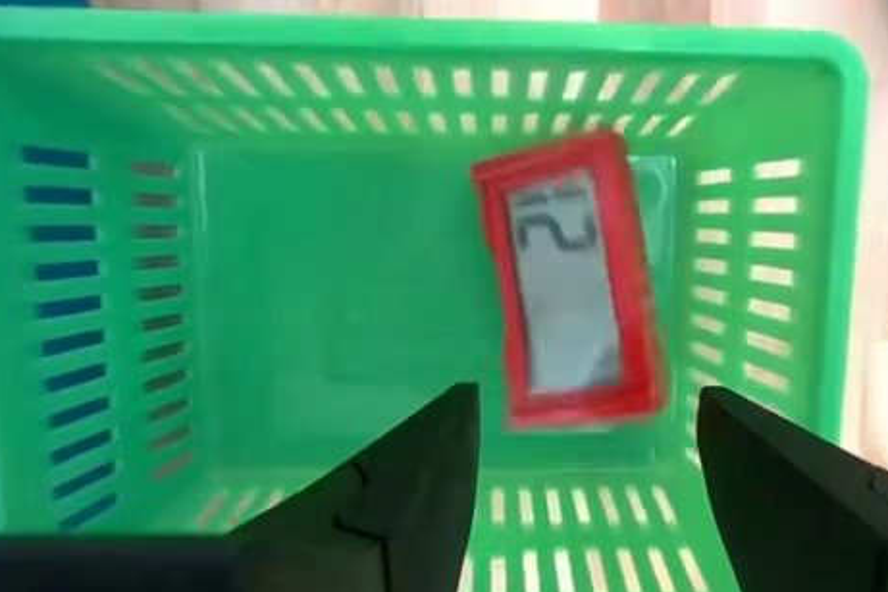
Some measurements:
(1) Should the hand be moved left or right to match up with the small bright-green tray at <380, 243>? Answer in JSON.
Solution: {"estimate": "left"}
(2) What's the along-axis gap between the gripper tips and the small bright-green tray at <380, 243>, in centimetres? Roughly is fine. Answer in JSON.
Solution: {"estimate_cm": 6}
